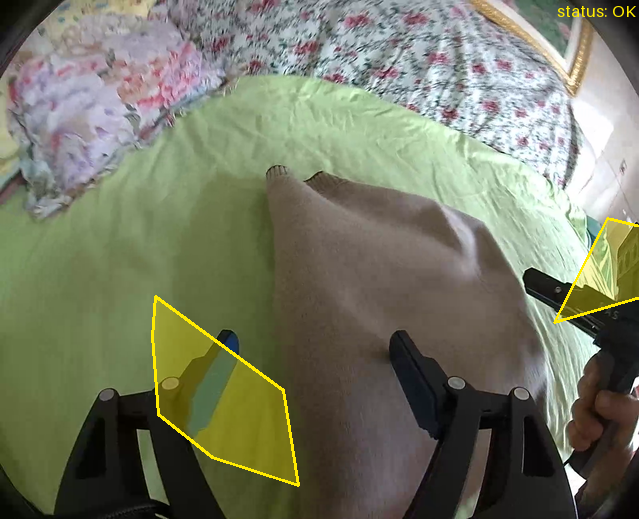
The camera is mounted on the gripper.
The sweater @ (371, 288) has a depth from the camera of 14.5 centimetres.
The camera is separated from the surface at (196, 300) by 16.5 centimetres.
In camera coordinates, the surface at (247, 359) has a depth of 15.0 centimetres.
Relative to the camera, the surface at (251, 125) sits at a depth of 30.2 centimetres.
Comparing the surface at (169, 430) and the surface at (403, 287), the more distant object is the surface at (403, 287).
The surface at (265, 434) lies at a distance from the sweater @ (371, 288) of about 11.3 centimetres.
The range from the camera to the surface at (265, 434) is 12.4 centimetres.
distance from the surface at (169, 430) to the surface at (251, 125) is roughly 36.1 centimetres
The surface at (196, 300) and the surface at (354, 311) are 11.4 centimetres apart.
